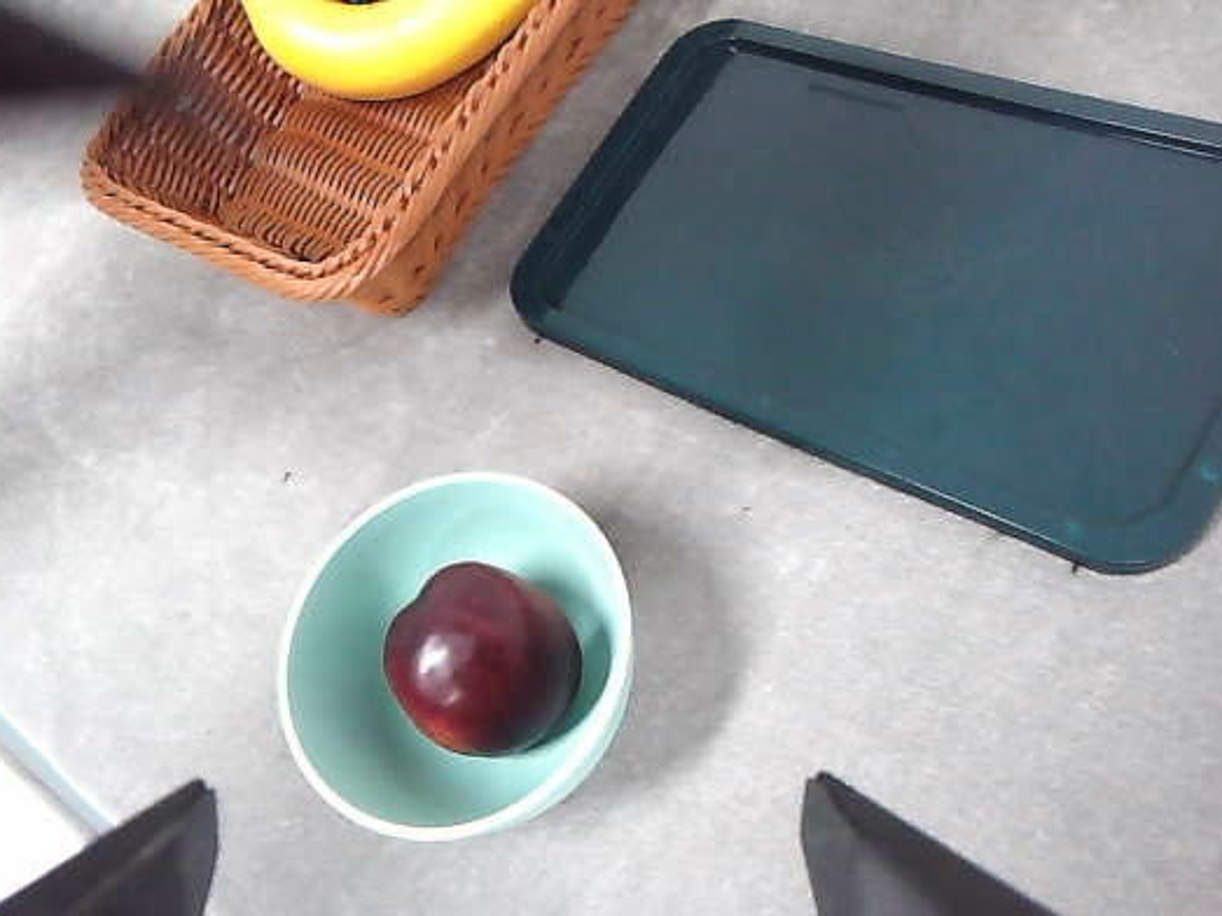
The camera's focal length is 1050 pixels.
Does the width of the plum at 484,657 exceed 1.5 in? (Y/N)
Answer: Y
How far back from the lens is the teal bowl at 330,748 in inches? Round it.
Answer: 14 in
which is deeper the dark tray at 912,281 or the plum at 484,657
Answer: The dark tray
need distance the dark tray at 912,281 to the plum at 484,657
Measure in inches. Round it.
Answer: 8 in
